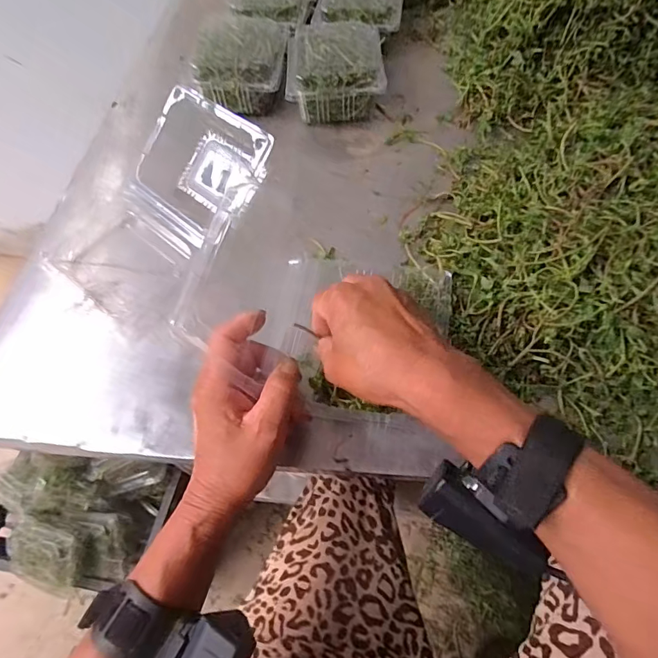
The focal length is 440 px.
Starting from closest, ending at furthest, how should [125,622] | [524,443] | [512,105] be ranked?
[524,443], [125,622], [512,105]

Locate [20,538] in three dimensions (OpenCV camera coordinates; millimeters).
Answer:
(-524, 357, 753)

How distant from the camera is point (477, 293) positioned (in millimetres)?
389

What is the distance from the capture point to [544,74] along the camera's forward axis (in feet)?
1.810

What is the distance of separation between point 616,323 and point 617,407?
6.4 centimetres

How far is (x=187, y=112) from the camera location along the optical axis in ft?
1.480

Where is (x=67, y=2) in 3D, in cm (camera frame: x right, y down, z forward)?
(-80.5, -100.6, 136.5)

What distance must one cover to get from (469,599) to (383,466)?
2.590 feet

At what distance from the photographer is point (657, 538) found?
0.661 feet

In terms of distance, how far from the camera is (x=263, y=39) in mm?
534

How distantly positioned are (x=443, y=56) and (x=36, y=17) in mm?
1396

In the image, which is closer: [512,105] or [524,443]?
[524,443]

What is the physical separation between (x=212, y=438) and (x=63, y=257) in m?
0.280

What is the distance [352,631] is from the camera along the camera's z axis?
419 millimetres

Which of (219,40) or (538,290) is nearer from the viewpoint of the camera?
(538,290)

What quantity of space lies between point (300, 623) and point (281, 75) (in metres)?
0.581

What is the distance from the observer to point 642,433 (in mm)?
328

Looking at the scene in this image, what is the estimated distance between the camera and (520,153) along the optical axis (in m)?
0.486

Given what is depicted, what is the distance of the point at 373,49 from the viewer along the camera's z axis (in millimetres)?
522

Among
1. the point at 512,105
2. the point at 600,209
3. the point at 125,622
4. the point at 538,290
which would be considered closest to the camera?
the point at 125,622

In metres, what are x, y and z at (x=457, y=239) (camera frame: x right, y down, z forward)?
(0.125, -0.087, 0.429)

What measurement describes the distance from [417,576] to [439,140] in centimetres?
90.4

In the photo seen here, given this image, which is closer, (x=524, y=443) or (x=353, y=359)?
(x=524, y=443)
